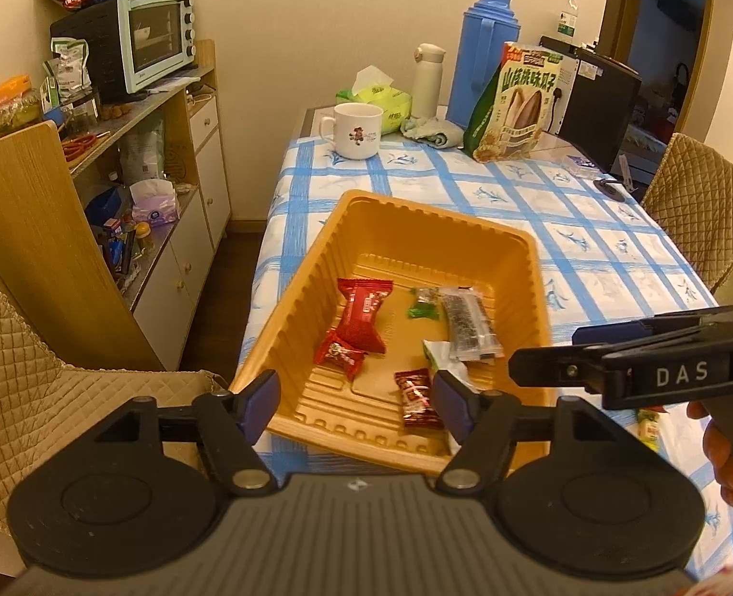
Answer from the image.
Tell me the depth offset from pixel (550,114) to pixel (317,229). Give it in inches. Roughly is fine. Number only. -23
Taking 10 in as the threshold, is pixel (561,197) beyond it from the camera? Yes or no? Yes
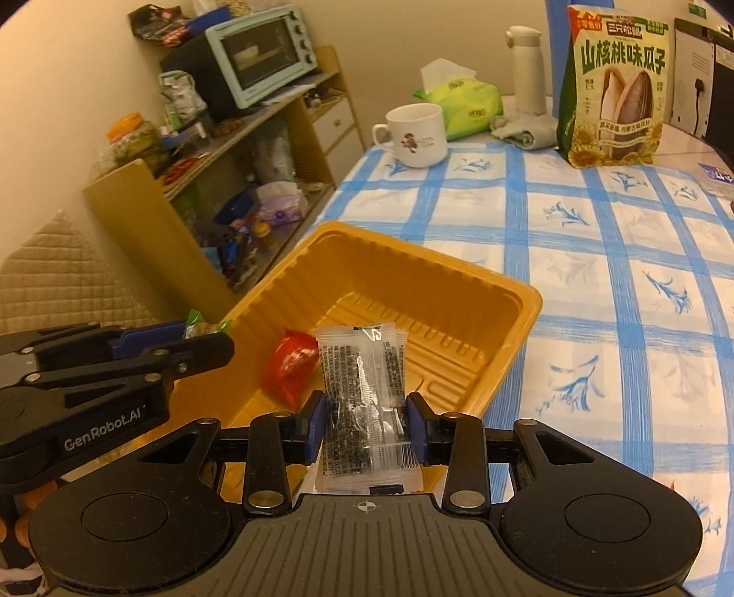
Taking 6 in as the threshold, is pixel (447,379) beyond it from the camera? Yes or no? Yes
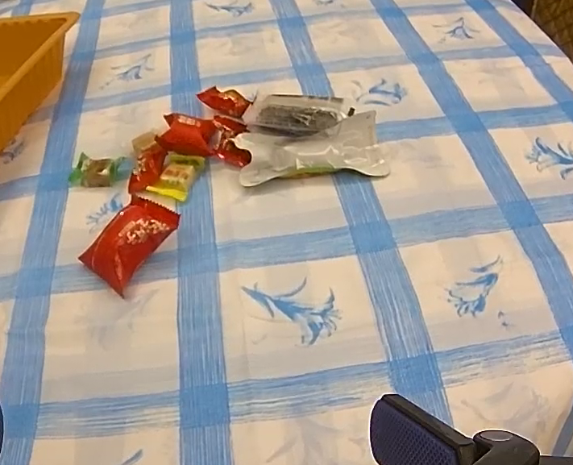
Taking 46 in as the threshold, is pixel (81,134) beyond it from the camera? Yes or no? No
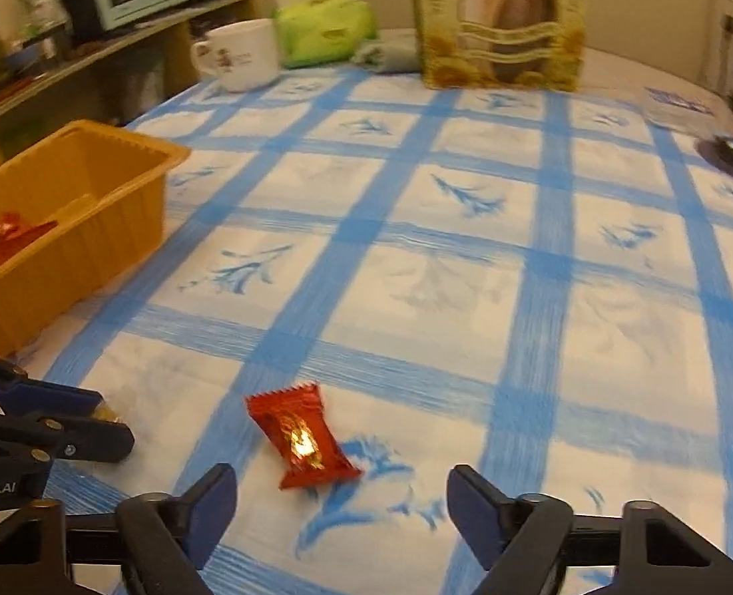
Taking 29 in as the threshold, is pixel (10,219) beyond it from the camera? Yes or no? No
